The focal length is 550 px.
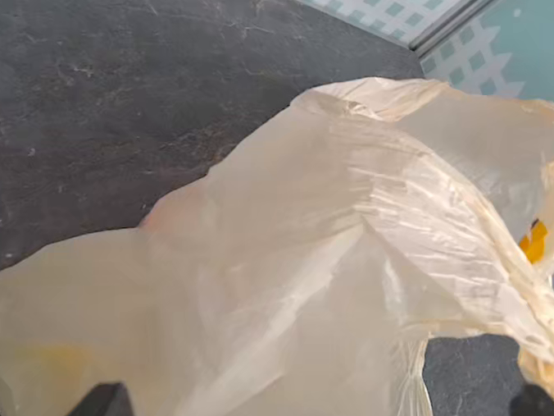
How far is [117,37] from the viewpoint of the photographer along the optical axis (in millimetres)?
615

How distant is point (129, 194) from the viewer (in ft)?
1.816

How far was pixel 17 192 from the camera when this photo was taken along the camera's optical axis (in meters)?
0.488

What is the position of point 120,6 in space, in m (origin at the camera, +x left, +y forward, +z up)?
(0.185, 0.636, 0.227)

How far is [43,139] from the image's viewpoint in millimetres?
520

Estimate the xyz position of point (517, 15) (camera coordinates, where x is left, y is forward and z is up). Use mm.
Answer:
(-443, 944, 333)

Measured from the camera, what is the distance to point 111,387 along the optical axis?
99 millimetres

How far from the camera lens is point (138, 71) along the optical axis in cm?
61.9

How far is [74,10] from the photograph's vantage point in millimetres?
593

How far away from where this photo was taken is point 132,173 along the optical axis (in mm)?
565

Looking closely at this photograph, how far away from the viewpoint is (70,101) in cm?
55.0
